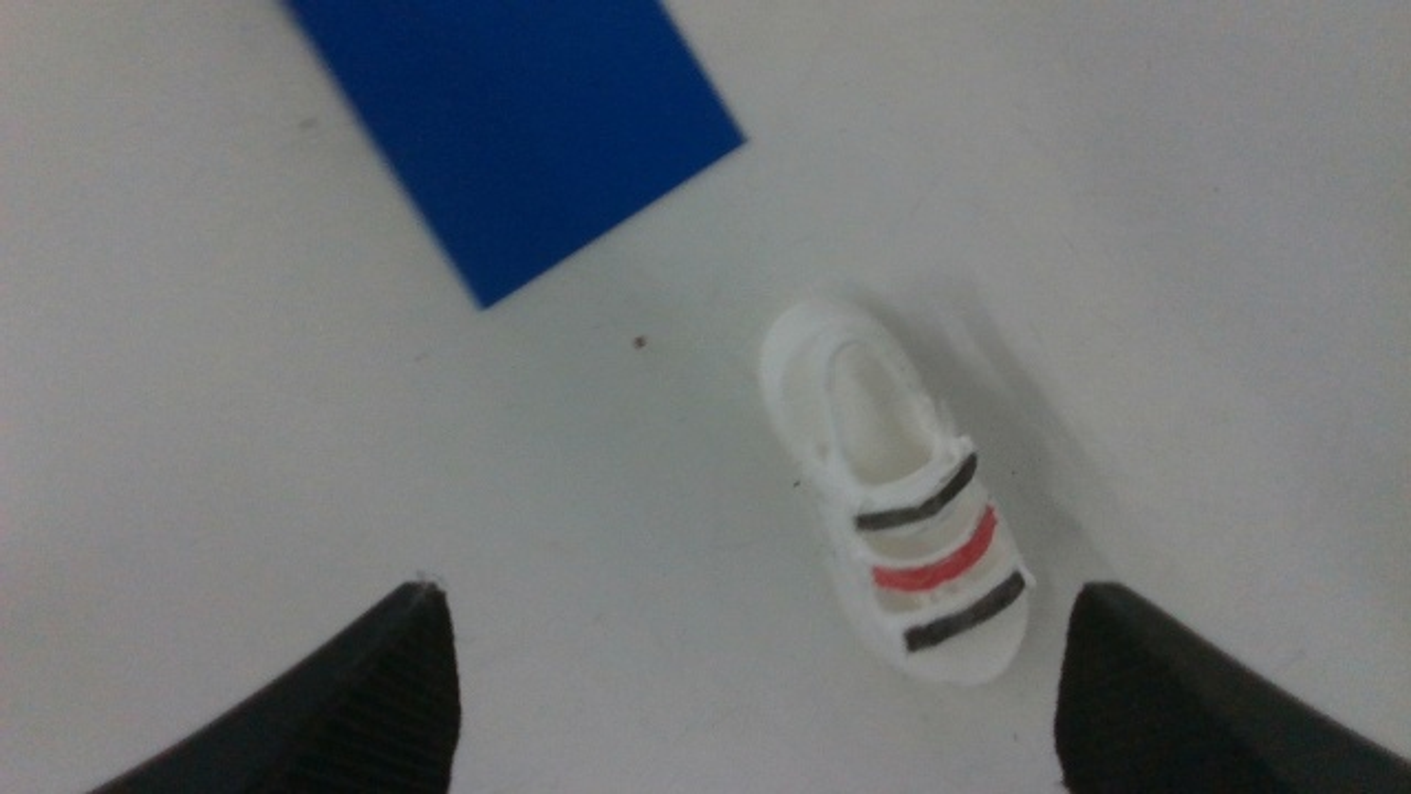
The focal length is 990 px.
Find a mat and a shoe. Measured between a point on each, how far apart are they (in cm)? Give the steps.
Mat: pixel (519, 120), depth: about 32.0 cm
Shoe: pixel (902, 490), depth: about 28.3 cm
Gap in the image plane: about 16.3 cm
Depth gap = 32.0 - 28.3 = 3.7 cm
Straight-line distance = sqrt(gap in the image plane^2 + depth gap^2) = sqrt(16.3^2 + 3.7^2) = 16.7 cm
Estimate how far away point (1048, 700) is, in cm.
32.3
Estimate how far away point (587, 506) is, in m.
0.316
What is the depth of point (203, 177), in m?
0.310
